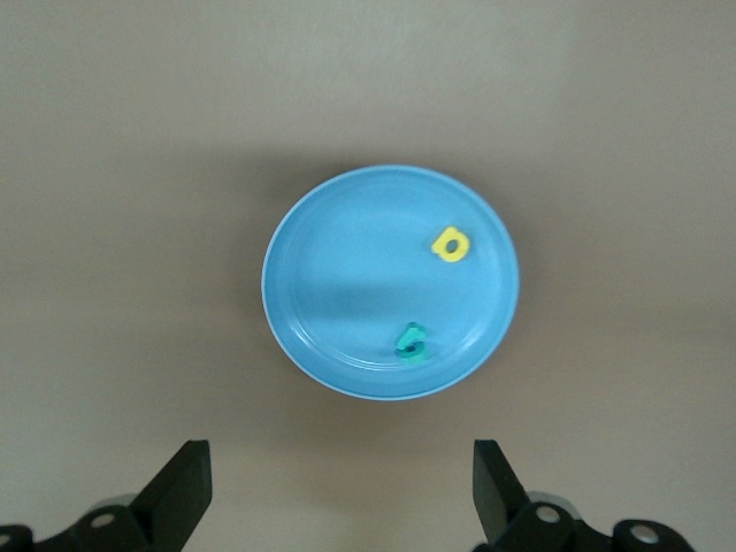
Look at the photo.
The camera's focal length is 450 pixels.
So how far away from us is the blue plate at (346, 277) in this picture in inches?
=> 14.3
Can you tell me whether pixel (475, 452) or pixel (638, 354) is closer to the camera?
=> pixel (475, 452)
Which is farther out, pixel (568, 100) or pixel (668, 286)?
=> pixel (668, 286)
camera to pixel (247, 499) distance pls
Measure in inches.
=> 18.0
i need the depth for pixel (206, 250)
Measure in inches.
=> 14.0
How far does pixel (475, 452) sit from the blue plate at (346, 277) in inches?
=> 9.1
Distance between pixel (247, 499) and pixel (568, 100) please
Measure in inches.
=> 18.4
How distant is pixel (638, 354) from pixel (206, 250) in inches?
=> 15.2
